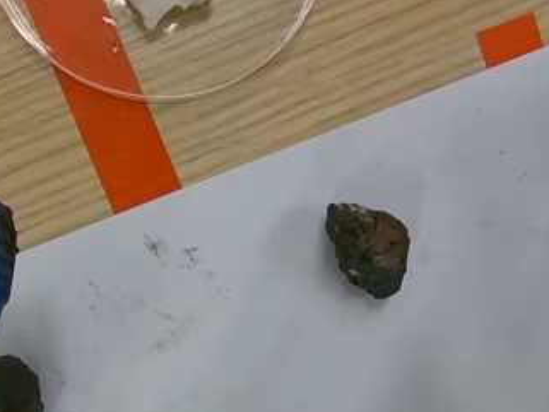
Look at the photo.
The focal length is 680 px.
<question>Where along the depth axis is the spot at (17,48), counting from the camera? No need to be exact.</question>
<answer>18 cm</answer>
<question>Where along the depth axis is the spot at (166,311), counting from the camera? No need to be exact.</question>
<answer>18 cm</answer>
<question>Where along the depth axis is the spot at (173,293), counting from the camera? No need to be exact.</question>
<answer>18 cm</answer>
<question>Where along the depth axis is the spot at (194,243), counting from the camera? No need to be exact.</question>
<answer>18 cm</answer>
